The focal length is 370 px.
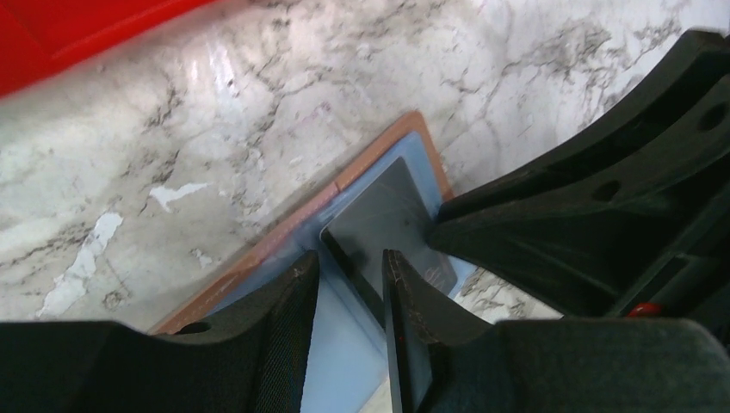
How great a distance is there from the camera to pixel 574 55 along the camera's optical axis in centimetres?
25.8

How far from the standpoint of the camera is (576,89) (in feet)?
0.872

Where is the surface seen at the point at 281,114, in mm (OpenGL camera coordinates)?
(-34, 38, -147)

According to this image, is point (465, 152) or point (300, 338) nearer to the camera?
point (300, 338)

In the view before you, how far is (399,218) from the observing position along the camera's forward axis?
0.181 meters

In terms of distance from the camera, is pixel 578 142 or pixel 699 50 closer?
pixel 699 50

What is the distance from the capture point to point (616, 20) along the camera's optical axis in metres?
0.285

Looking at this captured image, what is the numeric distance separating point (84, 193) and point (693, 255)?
194mm

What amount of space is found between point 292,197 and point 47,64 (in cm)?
8.7

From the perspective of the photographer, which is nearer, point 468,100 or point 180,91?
point 180,91

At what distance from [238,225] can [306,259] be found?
3.3cm

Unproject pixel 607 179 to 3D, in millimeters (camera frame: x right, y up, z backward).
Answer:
(80, 11, -125)

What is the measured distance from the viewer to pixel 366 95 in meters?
0.167

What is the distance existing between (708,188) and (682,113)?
1.34 inches

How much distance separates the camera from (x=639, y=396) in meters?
0.030

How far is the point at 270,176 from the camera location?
148mm

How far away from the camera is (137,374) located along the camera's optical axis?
0.037 m

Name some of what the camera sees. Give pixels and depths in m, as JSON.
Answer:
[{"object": "card", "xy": [387, 215], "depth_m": 0.177}, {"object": "holder", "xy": [340, 353], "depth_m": 0.173}]
